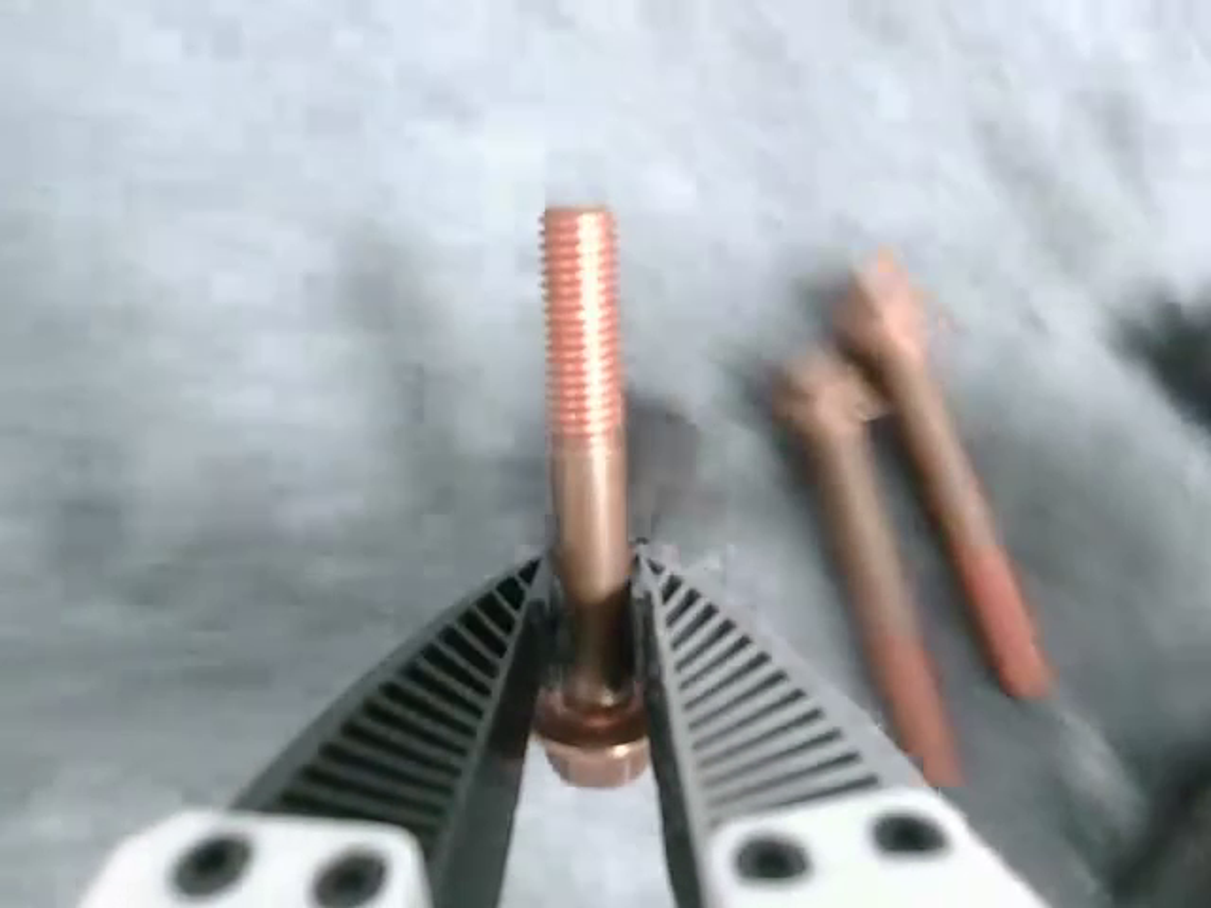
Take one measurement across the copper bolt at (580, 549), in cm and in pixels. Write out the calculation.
Physical size: about 7.9 cm
Endpoints: (560, 208), (595, 786)
Apparent size = sqrt((595 - 560)^2 + (786 - 208)^2) = 579 px
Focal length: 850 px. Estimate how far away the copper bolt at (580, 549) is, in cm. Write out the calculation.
Distance from the camera = focal length * physical size / apparent size = 850 * 7.9 / 579 = 11.6 cm
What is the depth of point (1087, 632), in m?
0.144
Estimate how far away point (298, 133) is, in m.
0.145
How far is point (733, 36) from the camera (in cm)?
14.7
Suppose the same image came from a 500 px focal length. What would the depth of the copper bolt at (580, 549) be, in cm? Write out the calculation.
Distance from the camera = focal length * physical size / apparent size = 500 * 7.9 / 579 = 6.8 cm
